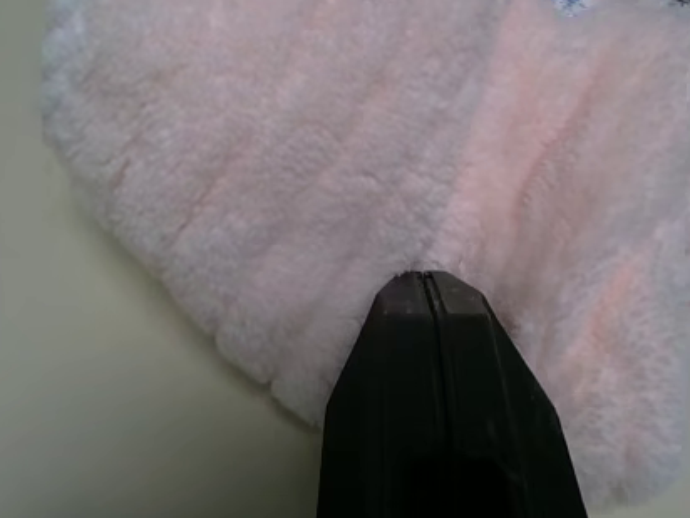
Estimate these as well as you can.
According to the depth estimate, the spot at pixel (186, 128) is 16cm from the camera.
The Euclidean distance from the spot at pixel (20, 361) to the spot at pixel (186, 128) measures 7cm.
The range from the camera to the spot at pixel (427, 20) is 17cm.
